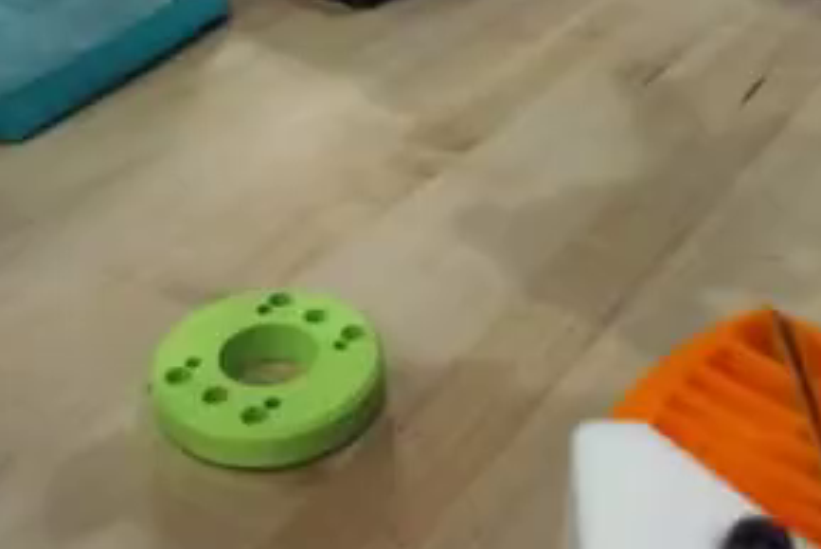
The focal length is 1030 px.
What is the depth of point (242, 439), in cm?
37.0
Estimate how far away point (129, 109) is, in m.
0.594
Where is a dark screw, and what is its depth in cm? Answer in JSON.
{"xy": [757, 541], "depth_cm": 11.4}
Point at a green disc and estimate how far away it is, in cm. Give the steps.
Pixel: (265, 374)
Edges: (151, 379), (382, 379)
Size in the image = 382 - 151 = 231 px
Actual size ~ 8.6 cm
Distance from the camera = focal length * actual size / size in the image = 1030 * 8.6 / 231 = 38.3 cm
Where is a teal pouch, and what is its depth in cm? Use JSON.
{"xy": [26, 12], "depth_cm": 55.6}
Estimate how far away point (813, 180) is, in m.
0.577
